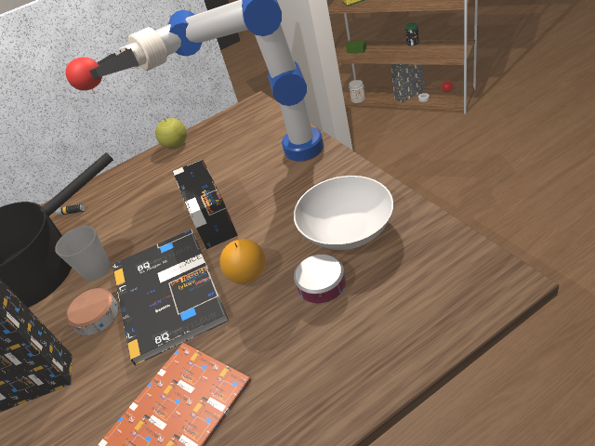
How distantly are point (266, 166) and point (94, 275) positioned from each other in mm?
429

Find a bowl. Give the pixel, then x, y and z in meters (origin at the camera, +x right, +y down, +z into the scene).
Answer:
[343, 212], at (0.089, -0.021, 0.989)

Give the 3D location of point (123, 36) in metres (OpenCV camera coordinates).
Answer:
(-0.474, -0.506, 1.395)

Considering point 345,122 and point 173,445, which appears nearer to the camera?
point 173,445

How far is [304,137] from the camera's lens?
3.679 feet

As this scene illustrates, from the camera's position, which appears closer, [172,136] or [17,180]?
[172,136]

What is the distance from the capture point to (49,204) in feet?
3.364

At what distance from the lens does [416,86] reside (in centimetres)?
279.6

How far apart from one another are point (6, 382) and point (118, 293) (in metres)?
0.226

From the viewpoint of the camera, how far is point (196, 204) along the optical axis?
3.130 ft

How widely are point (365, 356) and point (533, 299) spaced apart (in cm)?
26.5

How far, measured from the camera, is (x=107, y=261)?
101.5 cm

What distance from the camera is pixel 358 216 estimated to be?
974mm

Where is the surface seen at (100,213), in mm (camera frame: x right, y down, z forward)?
(-447, -22, 1168)

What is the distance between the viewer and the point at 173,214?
3.633 ft

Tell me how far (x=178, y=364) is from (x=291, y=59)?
60.9cm

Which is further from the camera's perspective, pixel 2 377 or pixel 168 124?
pixel 168 124

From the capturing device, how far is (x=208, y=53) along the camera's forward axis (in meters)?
1.550

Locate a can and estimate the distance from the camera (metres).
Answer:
[320, 279], 0.841 metres
